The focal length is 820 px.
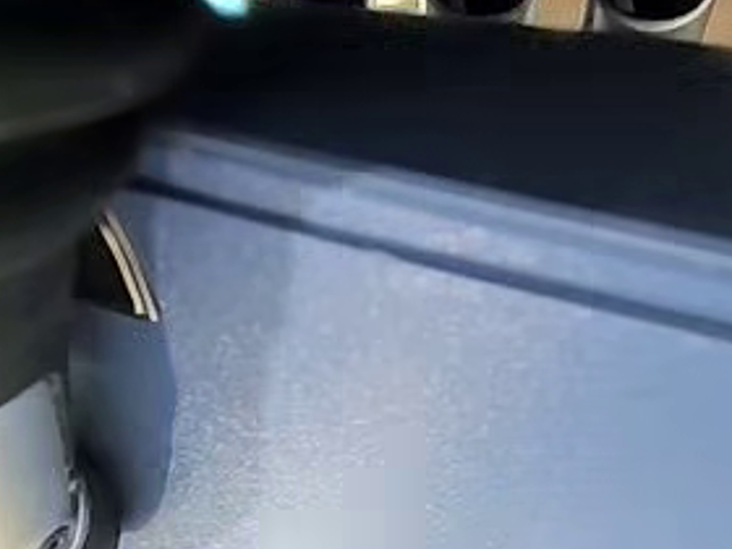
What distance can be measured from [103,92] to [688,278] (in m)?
0.054

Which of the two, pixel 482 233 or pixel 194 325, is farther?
pixel 194 325

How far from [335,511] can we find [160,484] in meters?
0.025

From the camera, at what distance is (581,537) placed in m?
0.089

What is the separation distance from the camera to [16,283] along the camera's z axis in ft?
0.265

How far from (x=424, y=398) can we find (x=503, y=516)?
0.055ft

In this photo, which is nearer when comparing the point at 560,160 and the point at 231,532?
the point at 560,160

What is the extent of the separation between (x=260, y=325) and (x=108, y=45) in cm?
3.3

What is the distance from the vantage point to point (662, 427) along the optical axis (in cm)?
8.0

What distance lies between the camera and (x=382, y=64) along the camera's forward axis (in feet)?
0.288

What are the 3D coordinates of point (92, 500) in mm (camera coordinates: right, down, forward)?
(-38, 31, 110)

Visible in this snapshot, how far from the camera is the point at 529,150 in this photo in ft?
0.254

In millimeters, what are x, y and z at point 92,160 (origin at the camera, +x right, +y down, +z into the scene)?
(-27, -11, 80)

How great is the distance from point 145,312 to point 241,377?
15 mm

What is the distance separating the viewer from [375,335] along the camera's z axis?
0.273ft

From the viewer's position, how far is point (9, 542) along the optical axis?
10.0 centimetres

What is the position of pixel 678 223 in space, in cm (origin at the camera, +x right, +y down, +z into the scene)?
(2.7, -0.4, 7.4)

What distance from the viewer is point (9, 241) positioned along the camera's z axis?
0.076 metres

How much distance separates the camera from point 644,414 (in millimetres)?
80

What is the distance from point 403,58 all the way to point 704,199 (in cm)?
3.3

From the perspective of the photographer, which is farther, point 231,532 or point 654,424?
point 231,532
